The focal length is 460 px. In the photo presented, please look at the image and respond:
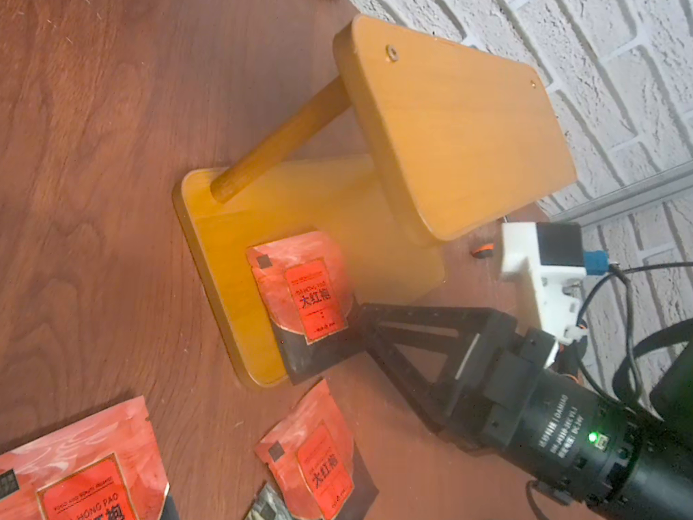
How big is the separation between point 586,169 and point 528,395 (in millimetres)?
662

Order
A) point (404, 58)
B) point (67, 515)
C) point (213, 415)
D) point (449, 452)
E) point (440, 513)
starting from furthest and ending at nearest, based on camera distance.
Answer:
point (449, 452)
point (440, 513)
point (213, 415)
point (404, 58)
point (67, 515)

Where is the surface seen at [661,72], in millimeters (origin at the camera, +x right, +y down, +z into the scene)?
(402, -227, 697)

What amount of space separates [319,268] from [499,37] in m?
0.47

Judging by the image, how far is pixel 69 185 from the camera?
228 millimetres

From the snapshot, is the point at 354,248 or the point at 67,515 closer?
the point at 67,515

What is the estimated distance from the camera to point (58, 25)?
25.3 centimetres

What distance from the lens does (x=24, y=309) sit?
191 mm

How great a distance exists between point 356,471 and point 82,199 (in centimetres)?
24.8

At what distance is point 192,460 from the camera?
234mm

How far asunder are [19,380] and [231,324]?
0.12 meters

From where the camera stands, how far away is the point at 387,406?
37.7 centimetres

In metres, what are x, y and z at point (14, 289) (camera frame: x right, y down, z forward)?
(-0.156, 0.013, 0.191)

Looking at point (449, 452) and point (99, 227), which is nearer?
point (99, 227)

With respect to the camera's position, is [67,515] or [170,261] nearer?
[67,515]

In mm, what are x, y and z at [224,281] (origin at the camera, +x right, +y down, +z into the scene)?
(-77, 13, 276)

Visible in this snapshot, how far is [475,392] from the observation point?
28.9 cm

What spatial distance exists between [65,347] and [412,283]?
0.32 meters

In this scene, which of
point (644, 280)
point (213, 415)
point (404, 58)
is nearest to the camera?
point (404, 58)

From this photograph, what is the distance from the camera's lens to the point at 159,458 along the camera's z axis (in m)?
0.22

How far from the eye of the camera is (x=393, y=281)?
42.6 cm

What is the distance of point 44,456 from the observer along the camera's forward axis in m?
0.18

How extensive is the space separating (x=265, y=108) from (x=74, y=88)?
0.519 feet
